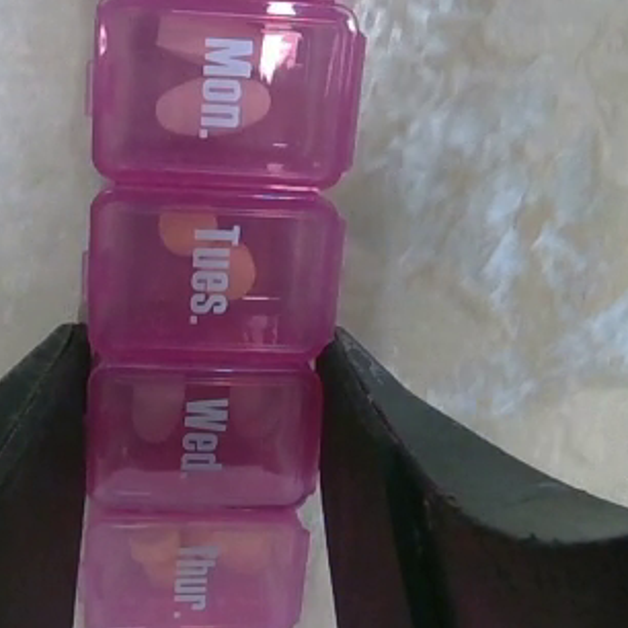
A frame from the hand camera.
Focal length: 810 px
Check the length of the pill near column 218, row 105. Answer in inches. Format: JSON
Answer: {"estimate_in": 0.7}
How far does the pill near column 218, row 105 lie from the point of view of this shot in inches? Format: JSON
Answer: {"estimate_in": 4.7}
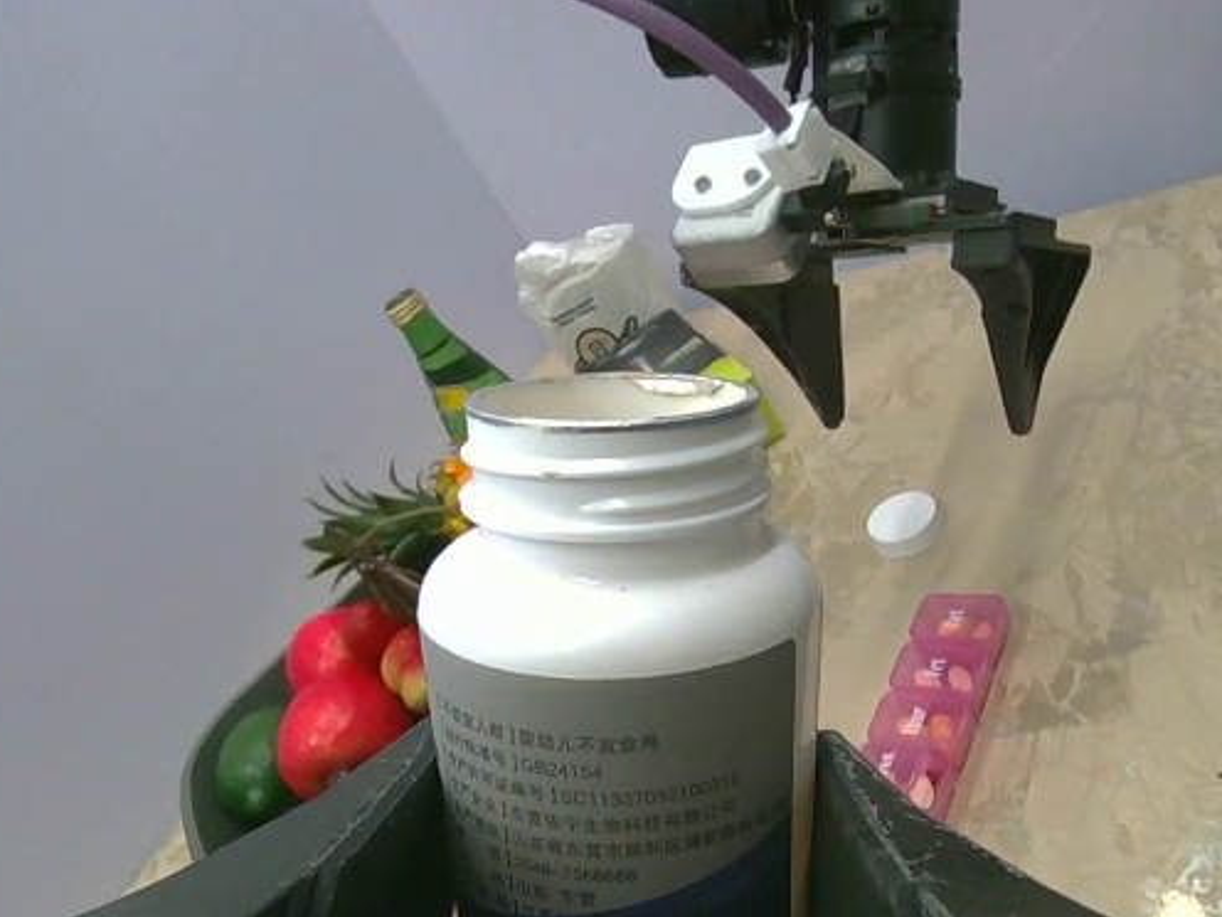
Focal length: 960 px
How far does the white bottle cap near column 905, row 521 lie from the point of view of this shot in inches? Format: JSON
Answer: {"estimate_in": 20.2}
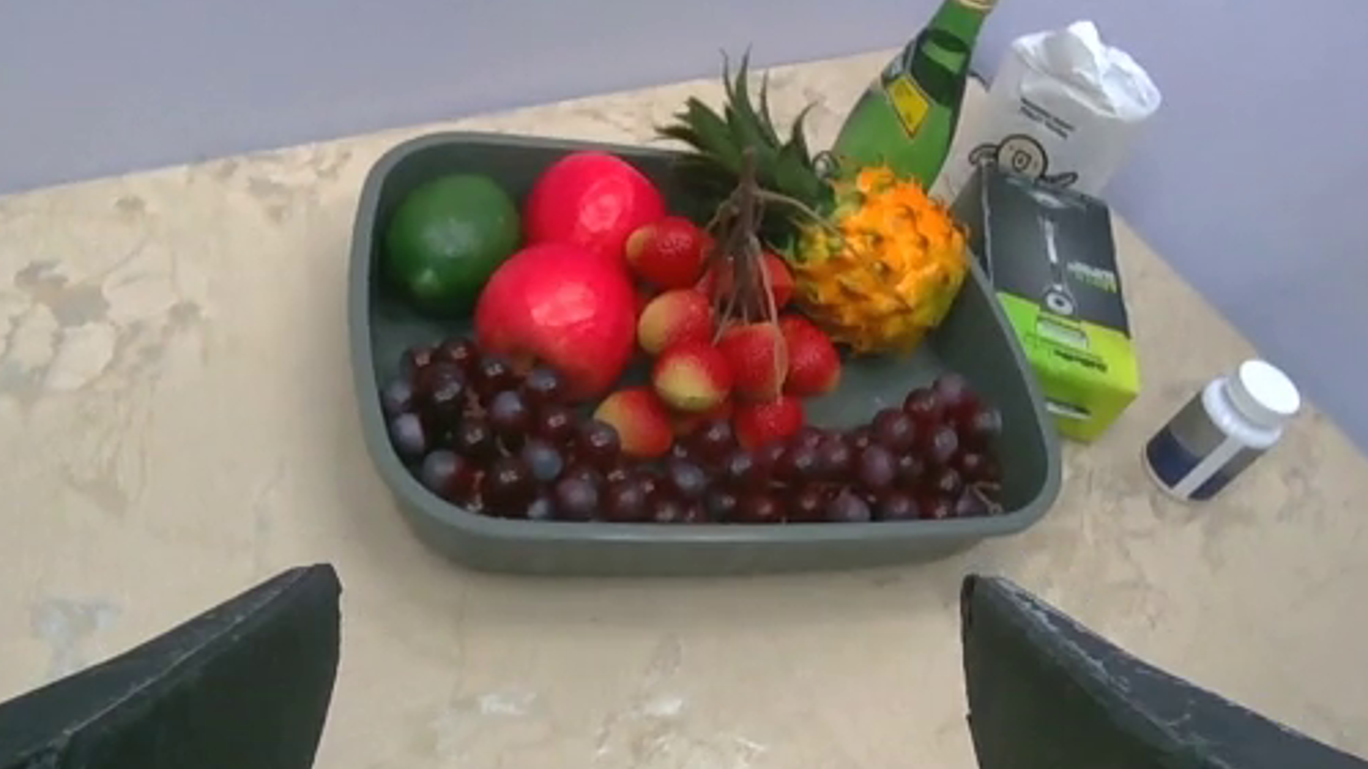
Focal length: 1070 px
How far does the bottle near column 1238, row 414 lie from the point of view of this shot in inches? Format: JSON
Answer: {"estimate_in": 23.7}
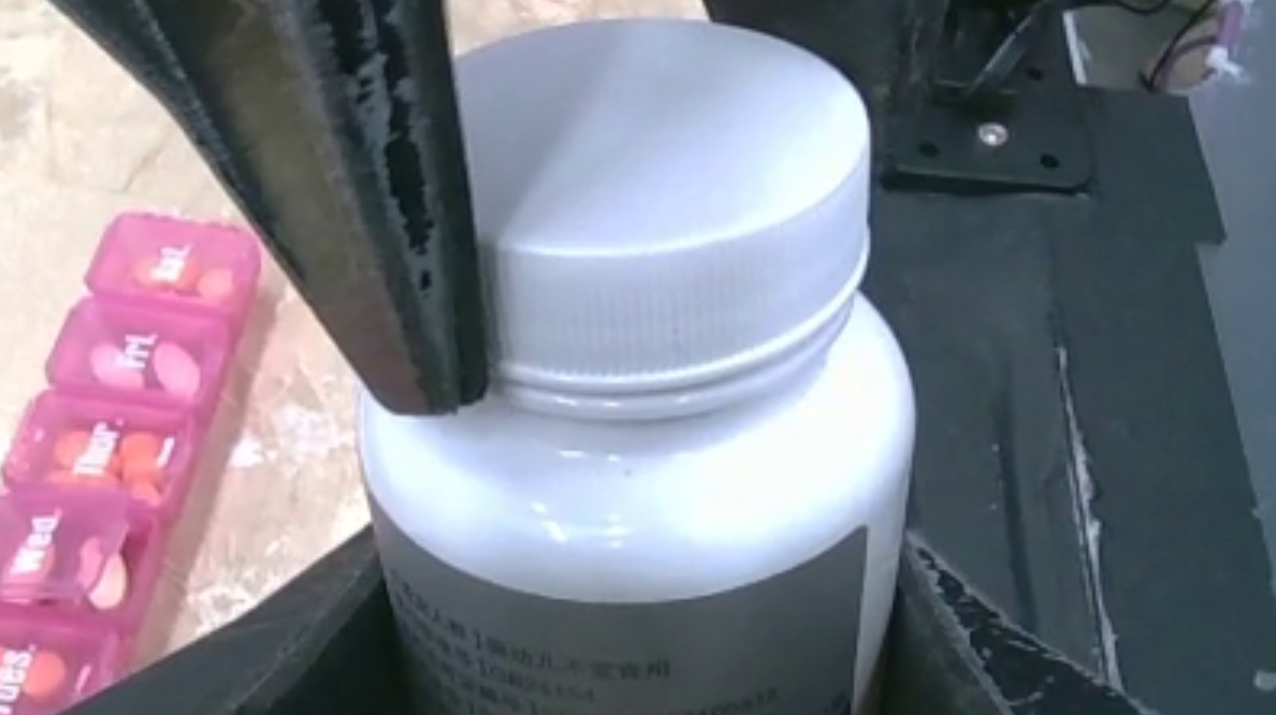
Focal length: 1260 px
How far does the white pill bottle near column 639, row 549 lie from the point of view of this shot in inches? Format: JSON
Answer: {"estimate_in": 3.6}
